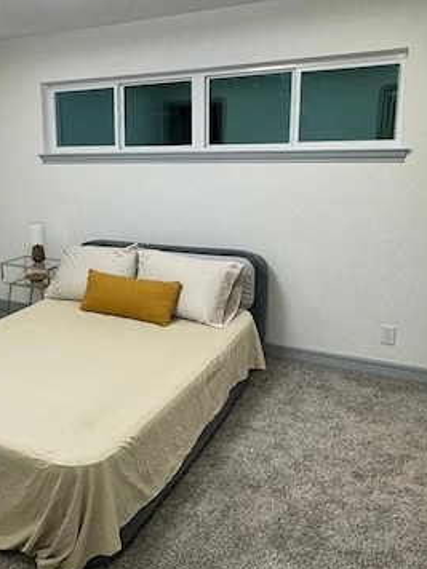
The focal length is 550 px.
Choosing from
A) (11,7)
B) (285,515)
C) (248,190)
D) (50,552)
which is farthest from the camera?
(248,190)

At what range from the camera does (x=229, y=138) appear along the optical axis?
3.97 metres

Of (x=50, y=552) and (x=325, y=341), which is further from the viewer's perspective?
(x=325, y=341)

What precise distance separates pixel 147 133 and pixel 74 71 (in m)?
0.76

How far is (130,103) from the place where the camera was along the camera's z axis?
13.7 ft

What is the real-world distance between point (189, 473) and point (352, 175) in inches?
83.2

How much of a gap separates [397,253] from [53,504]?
2625 mm

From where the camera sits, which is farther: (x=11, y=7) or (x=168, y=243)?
(x=168, y=243)

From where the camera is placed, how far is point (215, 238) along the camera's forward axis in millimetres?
4056

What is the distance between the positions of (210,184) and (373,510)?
2.31 m

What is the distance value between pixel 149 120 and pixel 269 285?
5.04 ft

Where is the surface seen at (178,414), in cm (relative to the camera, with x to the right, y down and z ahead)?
(-18, 57, 249)

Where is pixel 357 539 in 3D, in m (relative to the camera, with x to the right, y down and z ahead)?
(0.53, 1.00, 2.37)

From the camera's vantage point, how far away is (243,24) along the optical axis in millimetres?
3650

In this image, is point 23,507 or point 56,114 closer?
point 23,507

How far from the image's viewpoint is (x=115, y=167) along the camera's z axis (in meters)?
4.20

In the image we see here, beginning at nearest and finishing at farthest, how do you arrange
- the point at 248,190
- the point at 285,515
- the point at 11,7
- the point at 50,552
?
the point at 50,552, the point at 285,515, the point at 11,7, the point at 248,190

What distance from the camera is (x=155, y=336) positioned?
321 centimetres

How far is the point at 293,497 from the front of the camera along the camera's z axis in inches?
102

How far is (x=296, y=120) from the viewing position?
3776mm

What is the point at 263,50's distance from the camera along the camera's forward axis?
12.0 feet

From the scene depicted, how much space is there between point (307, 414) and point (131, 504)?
4.76 feet

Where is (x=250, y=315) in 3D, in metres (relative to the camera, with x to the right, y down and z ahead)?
(0.20, 0.19, 3.69)
